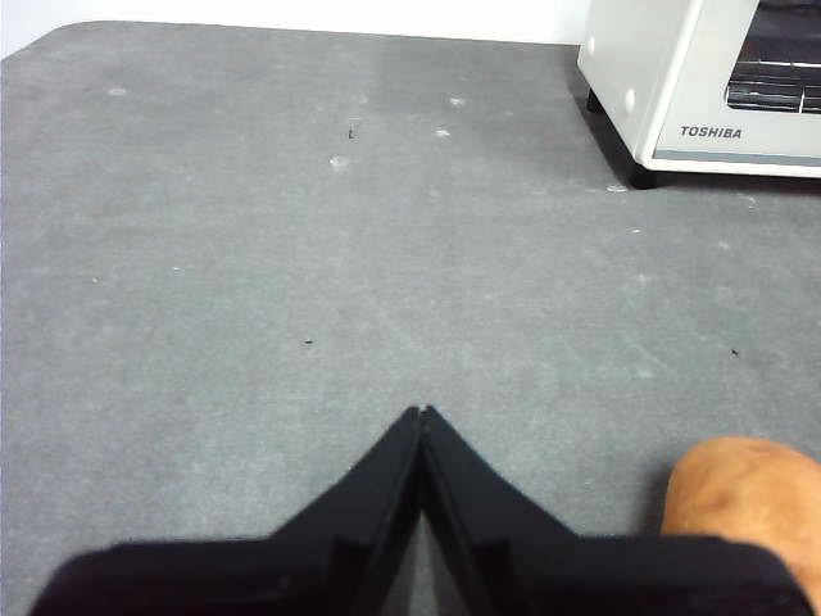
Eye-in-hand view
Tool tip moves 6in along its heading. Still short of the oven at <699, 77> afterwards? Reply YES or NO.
YES

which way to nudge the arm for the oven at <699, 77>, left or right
right

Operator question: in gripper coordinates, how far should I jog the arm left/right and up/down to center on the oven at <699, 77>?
right 6.8in, then up 3.1in

